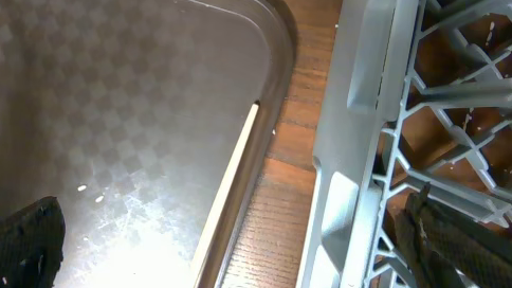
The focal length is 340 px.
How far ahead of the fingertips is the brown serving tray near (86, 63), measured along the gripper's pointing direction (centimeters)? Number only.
17.4
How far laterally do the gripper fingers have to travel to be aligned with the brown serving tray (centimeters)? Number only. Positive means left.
10.6
